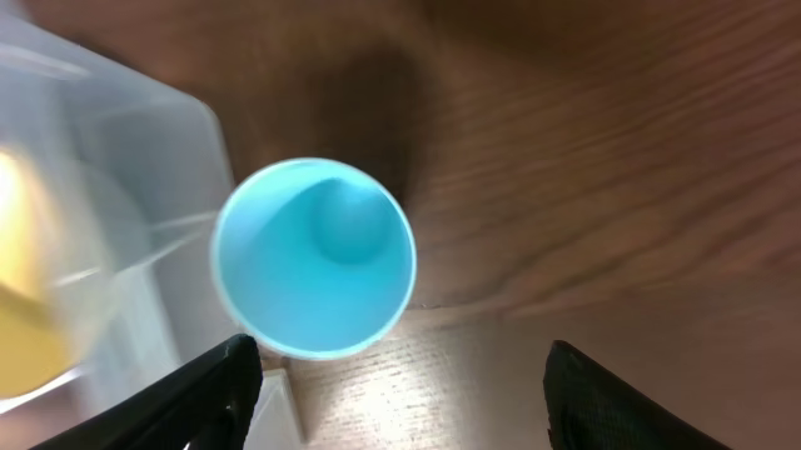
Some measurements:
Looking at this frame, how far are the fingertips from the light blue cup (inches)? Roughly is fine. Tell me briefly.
Estimated at 5 inches.
